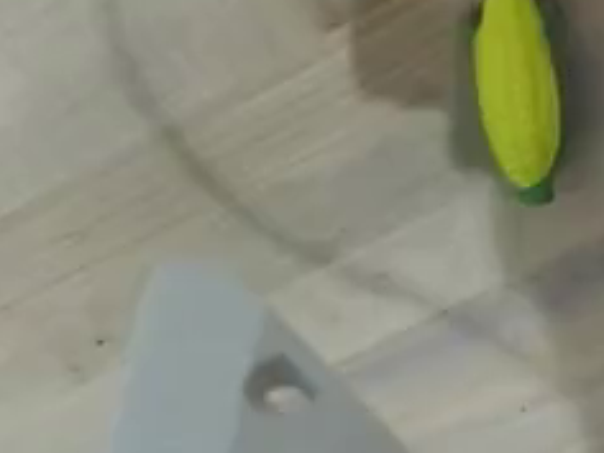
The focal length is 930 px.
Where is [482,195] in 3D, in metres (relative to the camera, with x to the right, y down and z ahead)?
(0.080, -0.014, 0.405)

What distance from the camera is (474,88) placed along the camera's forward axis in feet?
1.295

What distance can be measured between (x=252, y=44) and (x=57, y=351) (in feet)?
0.571

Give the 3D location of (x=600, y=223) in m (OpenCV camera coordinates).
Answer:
(0.131, -0.001, 0.398)

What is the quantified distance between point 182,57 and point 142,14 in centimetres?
2.6

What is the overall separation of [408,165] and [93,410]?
0.193 m

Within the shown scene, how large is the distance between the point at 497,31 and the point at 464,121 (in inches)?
1.84

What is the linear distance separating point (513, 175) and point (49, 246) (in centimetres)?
21.8

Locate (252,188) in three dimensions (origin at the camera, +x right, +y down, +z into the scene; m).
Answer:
(-0.022, -0.018, 0.424)

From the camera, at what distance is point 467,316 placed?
41.9 cm

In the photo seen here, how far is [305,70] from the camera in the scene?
0.407 meters

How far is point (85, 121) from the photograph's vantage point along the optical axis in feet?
1.418

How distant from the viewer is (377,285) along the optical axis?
0.423 m

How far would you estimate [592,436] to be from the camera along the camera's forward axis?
421 mm

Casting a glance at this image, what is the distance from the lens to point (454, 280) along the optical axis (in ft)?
1.365

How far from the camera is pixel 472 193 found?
1.332ft

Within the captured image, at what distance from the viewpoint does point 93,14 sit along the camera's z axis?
420 mm
